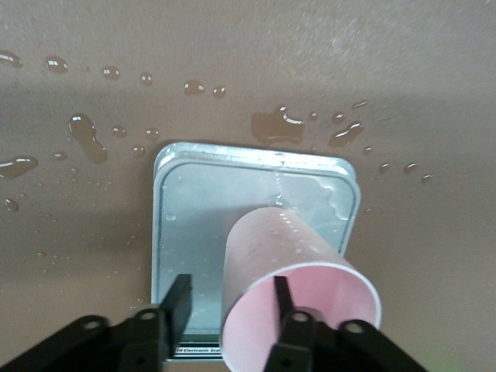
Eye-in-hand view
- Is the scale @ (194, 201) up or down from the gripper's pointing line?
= up
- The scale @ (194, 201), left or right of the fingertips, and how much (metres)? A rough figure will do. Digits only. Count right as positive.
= -0.03
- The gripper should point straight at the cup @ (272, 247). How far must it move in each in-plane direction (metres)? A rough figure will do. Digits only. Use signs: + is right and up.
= (0.02, 0.03)
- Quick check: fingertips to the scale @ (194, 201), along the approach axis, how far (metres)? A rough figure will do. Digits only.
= 0.04
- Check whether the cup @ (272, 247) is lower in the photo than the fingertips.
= no
